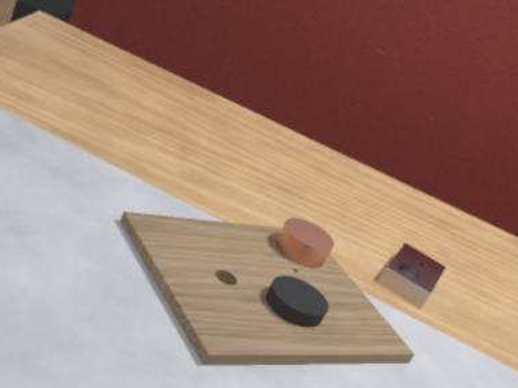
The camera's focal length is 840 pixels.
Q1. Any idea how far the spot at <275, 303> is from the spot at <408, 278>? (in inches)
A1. 6

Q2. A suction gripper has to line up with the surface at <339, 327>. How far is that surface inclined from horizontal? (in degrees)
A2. 0

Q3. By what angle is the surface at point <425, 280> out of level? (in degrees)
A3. 2

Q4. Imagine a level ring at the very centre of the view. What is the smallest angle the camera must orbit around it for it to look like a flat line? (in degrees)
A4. 23

